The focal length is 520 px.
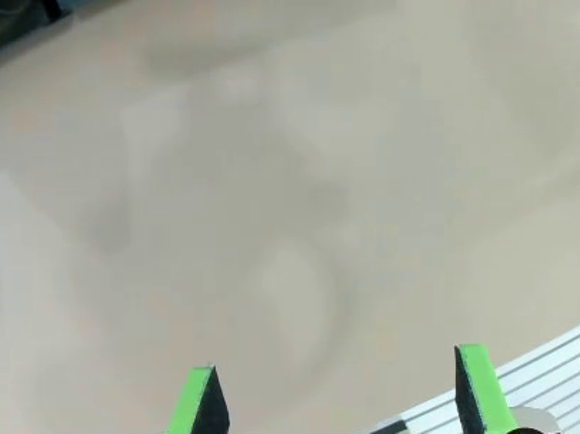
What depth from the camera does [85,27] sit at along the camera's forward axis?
13.08 inches

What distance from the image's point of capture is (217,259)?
0.380 metres

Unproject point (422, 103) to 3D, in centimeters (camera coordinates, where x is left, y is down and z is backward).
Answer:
(-9.8, -8.5, -37.3)

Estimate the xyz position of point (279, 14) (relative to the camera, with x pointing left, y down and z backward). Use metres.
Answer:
(0.009, -0.142, -0.347)

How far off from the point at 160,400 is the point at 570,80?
1.420ft

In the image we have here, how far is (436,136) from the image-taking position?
1.246 ft

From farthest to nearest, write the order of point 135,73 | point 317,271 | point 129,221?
point 317,271 → point 129,221 → point 135,73

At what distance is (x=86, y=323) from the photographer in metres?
0.378

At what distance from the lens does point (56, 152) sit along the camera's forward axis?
0.348m

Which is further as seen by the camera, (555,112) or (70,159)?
(555,112)

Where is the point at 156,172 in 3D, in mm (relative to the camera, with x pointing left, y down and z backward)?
(95, -32, -361)

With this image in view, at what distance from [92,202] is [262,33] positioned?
0.170 meters

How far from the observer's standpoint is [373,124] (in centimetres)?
37.2

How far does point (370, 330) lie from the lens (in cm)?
40.7

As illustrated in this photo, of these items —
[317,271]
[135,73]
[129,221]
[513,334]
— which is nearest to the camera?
[135,73]

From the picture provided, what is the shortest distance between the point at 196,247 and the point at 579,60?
349mm

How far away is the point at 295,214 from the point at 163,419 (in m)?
0.203

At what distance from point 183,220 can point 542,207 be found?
292 millimetres

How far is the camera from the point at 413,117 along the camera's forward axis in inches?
14.74

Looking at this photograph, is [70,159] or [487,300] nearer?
[70,159]

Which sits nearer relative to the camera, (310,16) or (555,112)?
(310,16)

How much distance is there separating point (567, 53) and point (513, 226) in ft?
0.511

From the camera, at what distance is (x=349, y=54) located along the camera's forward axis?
1.178 feet
